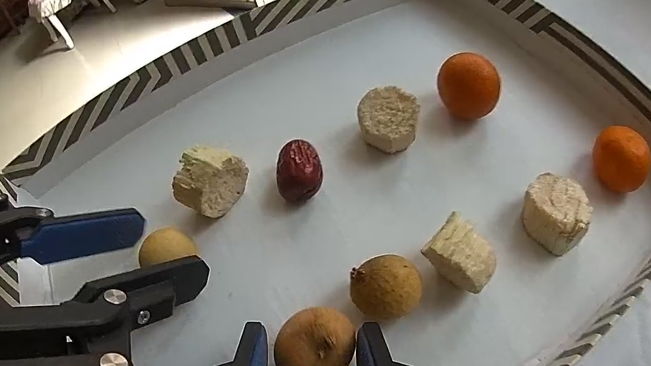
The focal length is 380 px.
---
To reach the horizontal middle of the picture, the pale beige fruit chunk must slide left.
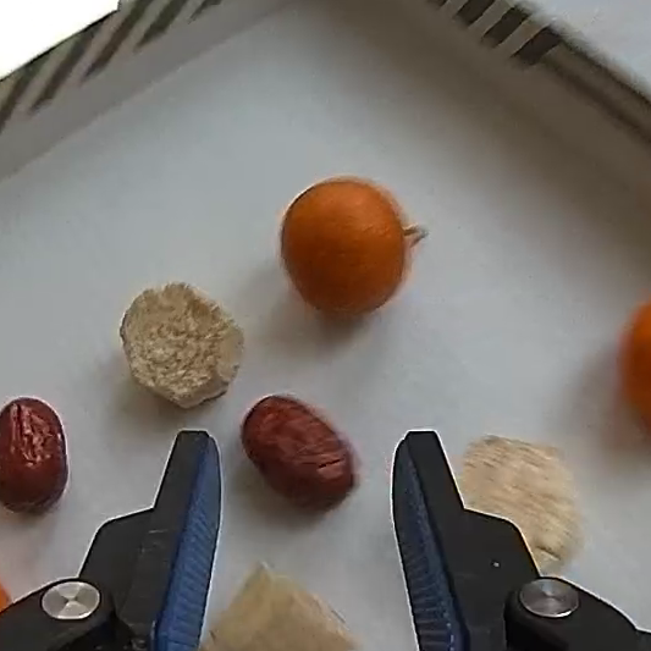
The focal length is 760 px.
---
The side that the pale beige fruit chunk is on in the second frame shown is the left.
